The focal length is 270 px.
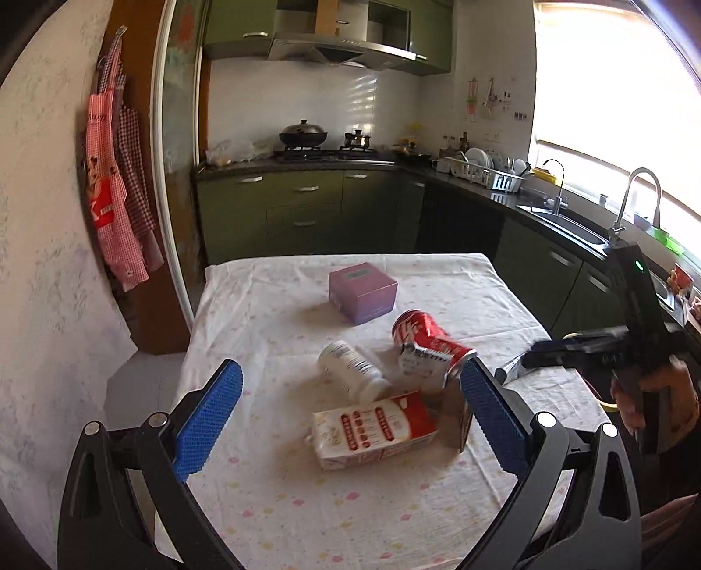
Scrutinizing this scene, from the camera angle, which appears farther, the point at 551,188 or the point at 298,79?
the point at 298,79

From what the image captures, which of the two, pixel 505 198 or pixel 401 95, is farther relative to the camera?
pixel 401 95

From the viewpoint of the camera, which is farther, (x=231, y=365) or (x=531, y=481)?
(x=231, y=365)

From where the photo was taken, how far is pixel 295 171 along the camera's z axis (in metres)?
1.427

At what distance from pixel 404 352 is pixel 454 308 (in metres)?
0.244

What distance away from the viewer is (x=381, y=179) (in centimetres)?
161.7

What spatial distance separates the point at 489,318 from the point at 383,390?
28.1 cm

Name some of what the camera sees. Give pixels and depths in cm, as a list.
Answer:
- red soda can [432,340]: 29.4 cm
- purple box [364,292]: 38.4 cm
- white tablecloth [272,316]: 40.6 cm
- white bottle [353,371]: 27.4 cm
- red-and-white carton [375,432]: 22.4 cm

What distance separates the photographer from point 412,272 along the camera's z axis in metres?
0.541

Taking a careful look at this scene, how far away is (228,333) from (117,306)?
868mm

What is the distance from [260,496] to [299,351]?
19.8 cm

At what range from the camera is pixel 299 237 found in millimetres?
1643

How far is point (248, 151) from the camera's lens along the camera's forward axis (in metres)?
1.501

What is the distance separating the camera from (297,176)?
56.85 inches

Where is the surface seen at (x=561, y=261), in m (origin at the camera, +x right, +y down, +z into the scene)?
(0.756, -0.097, 0.729)

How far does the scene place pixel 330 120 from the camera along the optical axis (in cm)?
175.2

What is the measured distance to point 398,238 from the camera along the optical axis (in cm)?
180.8

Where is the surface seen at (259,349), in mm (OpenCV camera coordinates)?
(-119, 82, 346)
